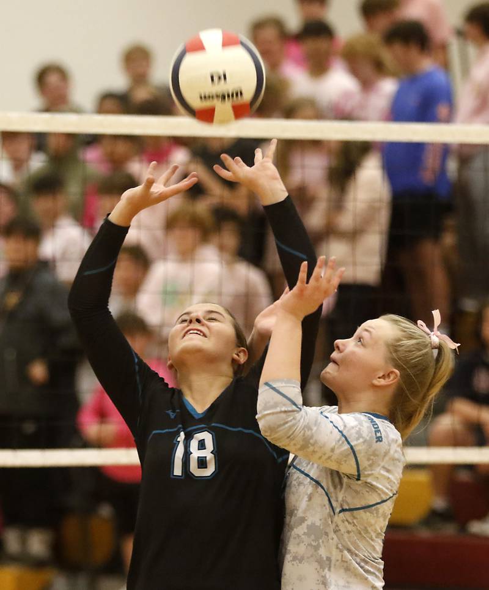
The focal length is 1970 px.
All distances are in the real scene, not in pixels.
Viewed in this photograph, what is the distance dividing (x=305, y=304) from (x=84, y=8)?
1501 cm

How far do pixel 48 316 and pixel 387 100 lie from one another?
290cm

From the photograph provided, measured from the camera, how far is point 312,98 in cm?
1251

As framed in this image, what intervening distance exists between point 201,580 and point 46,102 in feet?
35.2

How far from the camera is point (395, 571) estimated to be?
10.7 meters

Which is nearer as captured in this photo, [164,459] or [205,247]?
[164,459]

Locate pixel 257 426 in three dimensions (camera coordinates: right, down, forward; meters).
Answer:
(0.04, 0.38, 5.74)

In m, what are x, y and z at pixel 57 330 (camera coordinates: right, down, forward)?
(-1.11, 0.21, 11.68)

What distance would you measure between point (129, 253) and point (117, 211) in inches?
223

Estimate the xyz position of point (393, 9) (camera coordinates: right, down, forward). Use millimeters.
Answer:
(1084, -2076, 14320)

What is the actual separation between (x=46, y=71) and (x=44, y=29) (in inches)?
166

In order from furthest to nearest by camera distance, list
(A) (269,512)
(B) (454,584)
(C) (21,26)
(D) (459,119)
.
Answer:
(C) (21,26) → (D) (459,119) → (B) (454,584) → (A) (269,512)

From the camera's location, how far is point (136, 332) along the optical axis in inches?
436

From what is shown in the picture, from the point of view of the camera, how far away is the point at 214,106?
6.65m

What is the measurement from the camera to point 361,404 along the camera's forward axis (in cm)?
570

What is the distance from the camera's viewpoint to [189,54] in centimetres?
682

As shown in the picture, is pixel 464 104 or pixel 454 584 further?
pixel 464 104

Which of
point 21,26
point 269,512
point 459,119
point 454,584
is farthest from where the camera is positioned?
point 21,26

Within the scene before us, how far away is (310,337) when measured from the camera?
5902 millimetres

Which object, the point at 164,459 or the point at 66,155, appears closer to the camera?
the point at 164,459

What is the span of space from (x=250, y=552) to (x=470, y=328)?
7.02 meters

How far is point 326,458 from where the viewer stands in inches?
205

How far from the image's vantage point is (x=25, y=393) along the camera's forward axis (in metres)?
11.5
